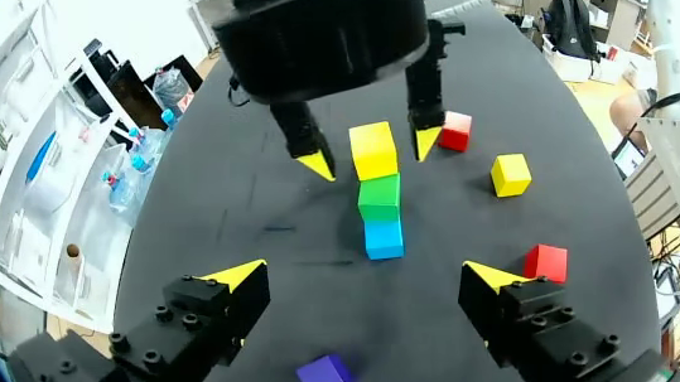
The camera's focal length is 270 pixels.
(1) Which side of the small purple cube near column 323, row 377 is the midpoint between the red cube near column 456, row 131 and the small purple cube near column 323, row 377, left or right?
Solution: right
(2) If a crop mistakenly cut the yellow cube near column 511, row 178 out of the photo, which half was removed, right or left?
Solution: right
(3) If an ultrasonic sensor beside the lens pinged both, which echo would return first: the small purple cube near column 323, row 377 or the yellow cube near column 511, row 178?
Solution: the small purple cube
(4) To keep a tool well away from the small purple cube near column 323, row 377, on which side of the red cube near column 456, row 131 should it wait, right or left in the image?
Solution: right
